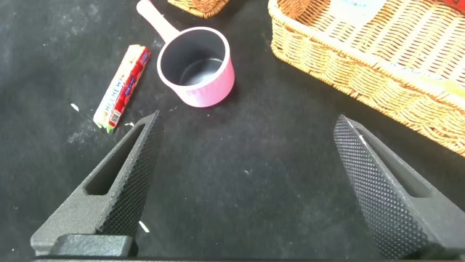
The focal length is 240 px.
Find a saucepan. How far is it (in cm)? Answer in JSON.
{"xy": [194, 65], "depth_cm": 33.0}
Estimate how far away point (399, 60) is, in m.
0.273
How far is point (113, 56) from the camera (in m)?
0.377
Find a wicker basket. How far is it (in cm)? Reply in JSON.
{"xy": [412, 37], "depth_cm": 28.0}
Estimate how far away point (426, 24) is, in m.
0.283
